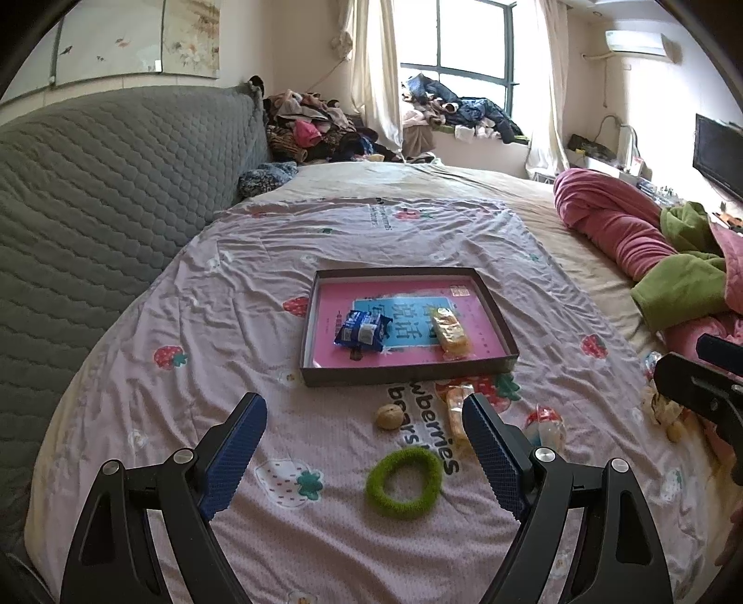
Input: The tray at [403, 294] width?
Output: About 31.6 cm across.
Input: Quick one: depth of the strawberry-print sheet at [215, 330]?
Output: It's roughly 43.8 cm from the lens.
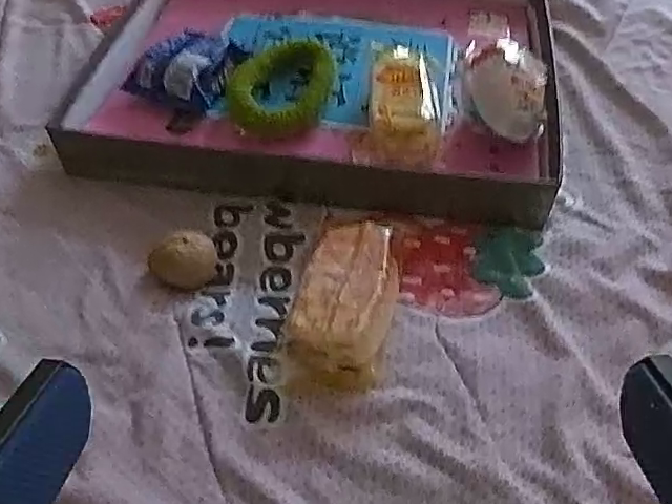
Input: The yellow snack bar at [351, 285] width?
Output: About 4.4 cm across.
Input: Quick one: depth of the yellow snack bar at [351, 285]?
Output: It's roughly 28.6 cm from the lens.
